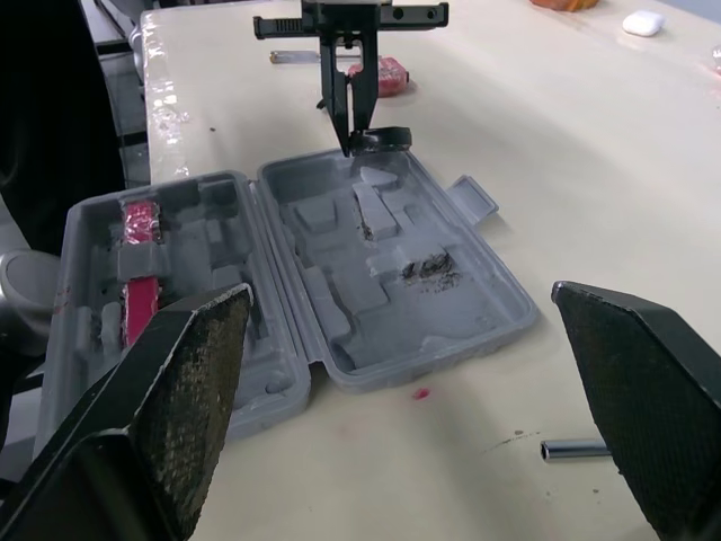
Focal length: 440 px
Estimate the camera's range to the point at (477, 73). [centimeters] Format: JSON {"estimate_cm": 51.9}
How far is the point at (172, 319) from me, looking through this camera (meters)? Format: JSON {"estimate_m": 0.071}
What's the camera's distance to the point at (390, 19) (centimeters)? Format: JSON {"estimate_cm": 27.8}
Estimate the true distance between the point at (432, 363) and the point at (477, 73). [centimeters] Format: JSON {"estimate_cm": 42.1}
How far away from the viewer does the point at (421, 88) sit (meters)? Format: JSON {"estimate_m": 0.489}
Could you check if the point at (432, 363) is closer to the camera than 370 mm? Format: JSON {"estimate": true}
